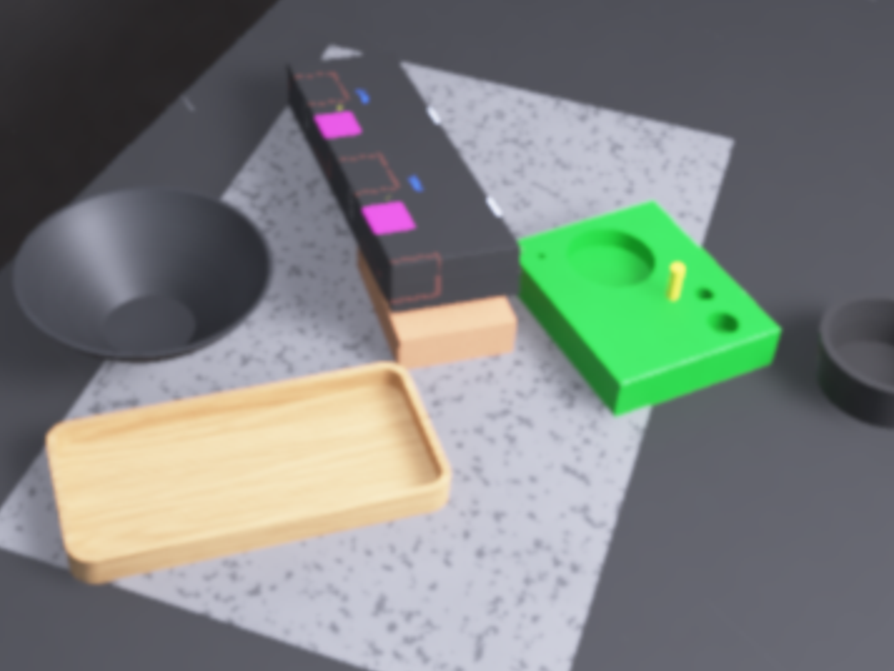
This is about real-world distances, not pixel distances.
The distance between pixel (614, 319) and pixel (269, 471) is 19.9 cm.
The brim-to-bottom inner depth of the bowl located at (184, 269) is 4.2 cm.
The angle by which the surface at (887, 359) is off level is 1 deg.
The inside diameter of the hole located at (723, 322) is 1.8 cm.
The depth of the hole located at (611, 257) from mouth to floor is 1.3 cm.
